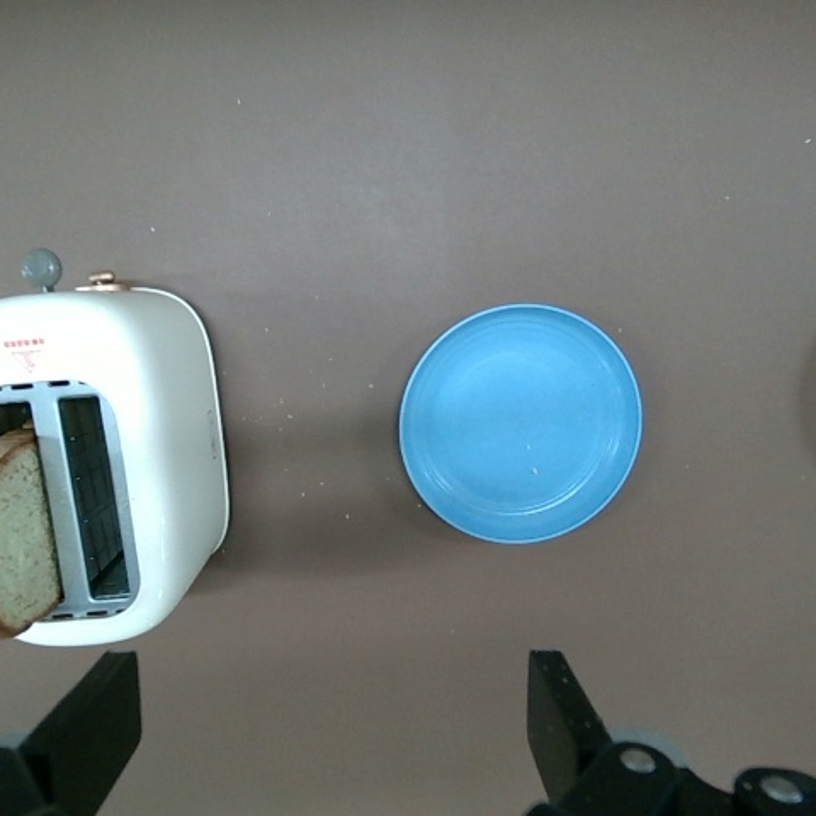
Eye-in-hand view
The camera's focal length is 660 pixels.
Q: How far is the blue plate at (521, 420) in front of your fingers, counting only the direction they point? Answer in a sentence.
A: Moving straight along its axis, the tool tip reaches the level of the blue plate at (521, 420) after 39.2 cm.
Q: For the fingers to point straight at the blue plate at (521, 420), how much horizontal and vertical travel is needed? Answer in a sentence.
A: Aiming the tool tip at the blue plate at (521, 420) without moving forward requires 12.9 cm to the right and 2.4 cm up.
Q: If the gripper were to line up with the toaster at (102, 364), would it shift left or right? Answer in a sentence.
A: From the hand's current position, the toaster at (102, 364) is to the left.
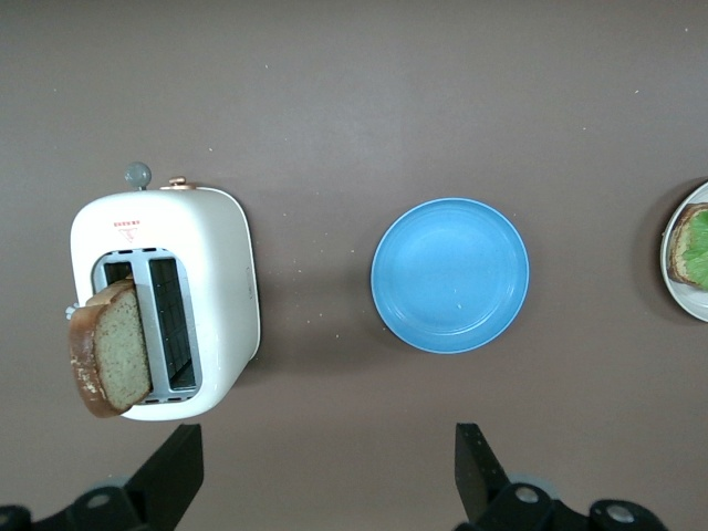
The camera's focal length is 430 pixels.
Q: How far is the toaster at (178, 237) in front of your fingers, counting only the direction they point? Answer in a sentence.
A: Moving straight along its axis, the tool tip reaches the level of the toaster at (178, 237) after 22.9 cm.
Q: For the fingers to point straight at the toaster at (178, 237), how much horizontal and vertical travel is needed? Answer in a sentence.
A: Aiming the tool tip at the toaster at (178, 237) without moving forward requires 15.2 cm to the left and 7.3 cm up.
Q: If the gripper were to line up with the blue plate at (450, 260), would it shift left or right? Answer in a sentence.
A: From the hand's current position, the blue plate at (450, 260) is to the right.
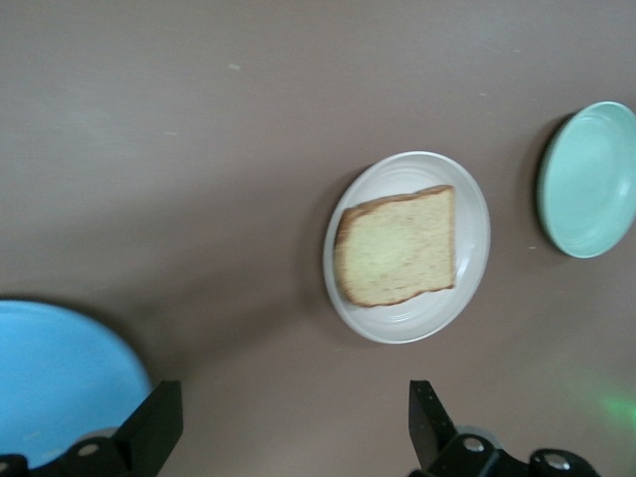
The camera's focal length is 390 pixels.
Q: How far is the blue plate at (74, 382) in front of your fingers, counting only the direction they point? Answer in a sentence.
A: Moving straight along its axis, the tool tip reaches the level of the blue plate at (74, 382) after 13.2 cm.
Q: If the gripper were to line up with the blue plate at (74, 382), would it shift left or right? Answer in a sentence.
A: From the hand's current position, the blue plate at (74, 382) is to the left.
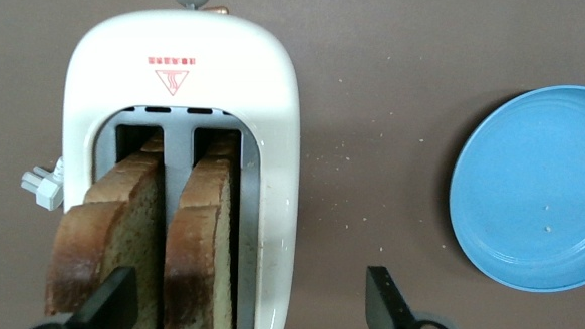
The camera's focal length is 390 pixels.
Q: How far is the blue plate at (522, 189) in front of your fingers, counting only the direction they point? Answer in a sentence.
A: Moving straight along its axis, the tool tip reaches the level of the blue plate at (522, 189) after 21.0 cm.
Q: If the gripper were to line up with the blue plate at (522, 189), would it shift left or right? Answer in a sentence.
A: From the hand's current position, the blue plate at (522, 189) is to the right.
